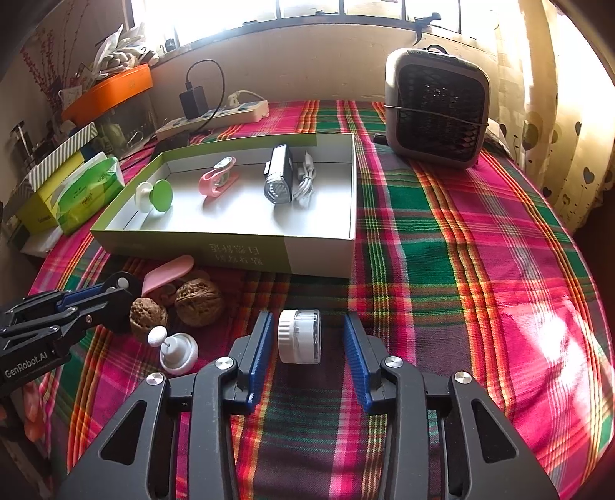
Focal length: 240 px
- Would the plaid cloth at pixel <468, 275> be left of centre in a horizontally flipped copy of this image?
- yes
- Would the horizontal pixel coordinate of the centre be smaller than that of the plaid cloth at pixel <468, 275>?
- yes
